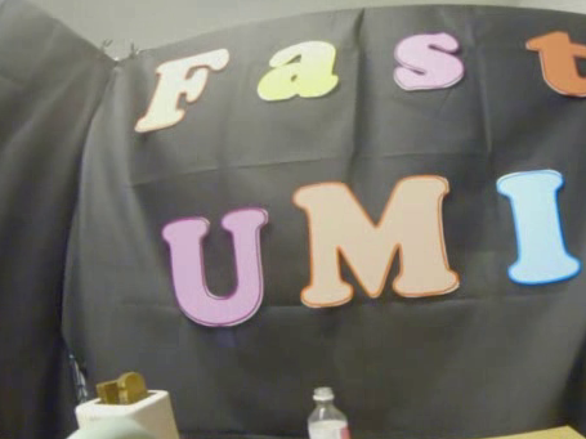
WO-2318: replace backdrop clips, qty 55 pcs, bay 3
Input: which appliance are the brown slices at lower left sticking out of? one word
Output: Toaster
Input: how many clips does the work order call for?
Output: 55 pcs
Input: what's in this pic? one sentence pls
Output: Colorful cut-out letters are stuck on a dark cloth backdrop, with a white toaster and a clear bottle along the bottom edge.
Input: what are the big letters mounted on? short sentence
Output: They're on a black or dark grey fabric backdrop.
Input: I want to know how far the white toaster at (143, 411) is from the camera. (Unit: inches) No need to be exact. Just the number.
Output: 25
